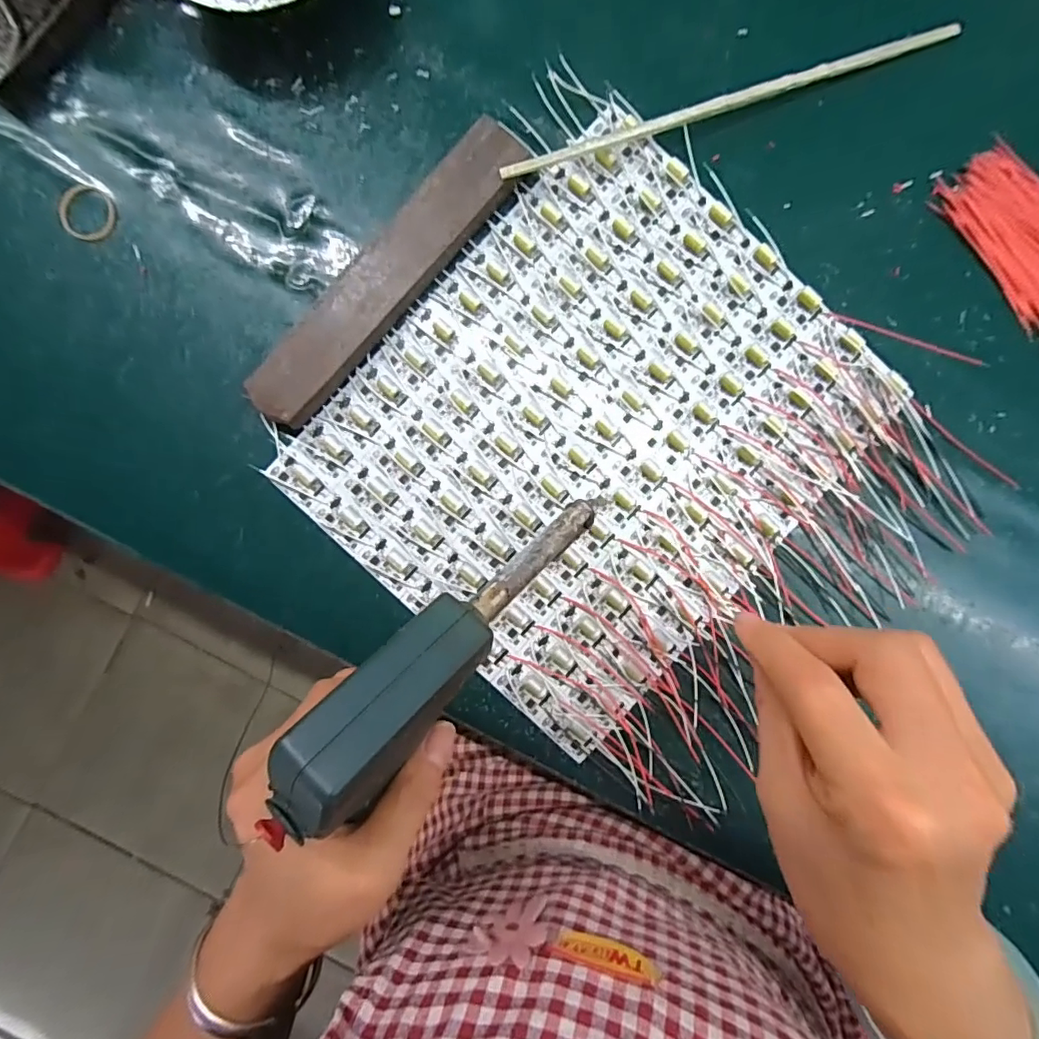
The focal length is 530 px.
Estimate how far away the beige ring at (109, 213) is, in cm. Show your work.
Edges: (57, 212), (117, 212)
Physical span ≈ 3.4 cm
Span in the image = 117 - 57 = 60 px
Distance from the camera = focal length · physical span / span in the image = 530 · 3.4 / 60 = 30.0 cm
